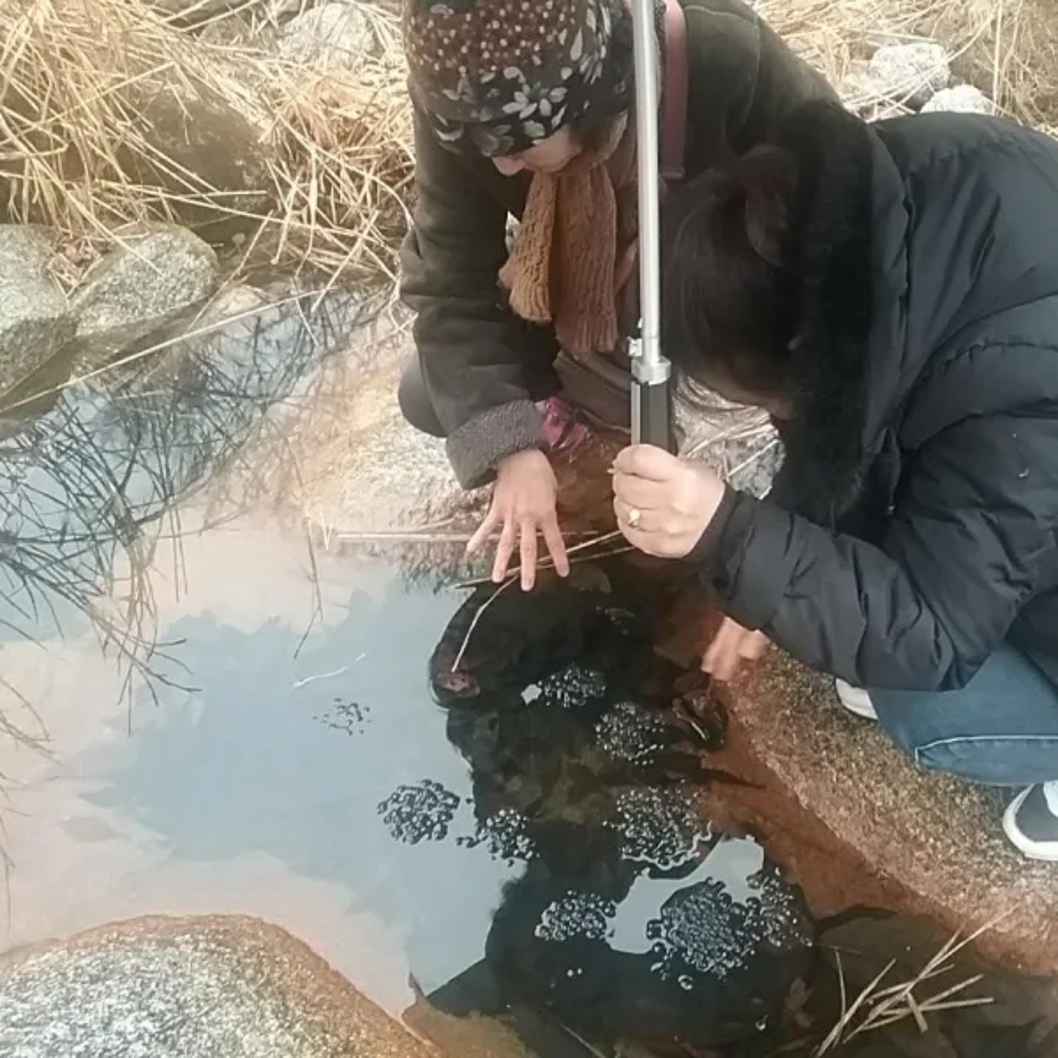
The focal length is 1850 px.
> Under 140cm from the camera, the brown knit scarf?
nope
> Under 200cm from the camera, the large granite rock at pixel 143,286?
nope
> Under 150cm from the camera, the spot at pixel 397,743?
nope
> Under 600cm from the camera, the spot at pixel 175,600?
yep
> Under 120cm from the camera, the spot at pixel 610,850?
nope
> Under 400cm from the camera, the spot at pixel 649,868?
yep
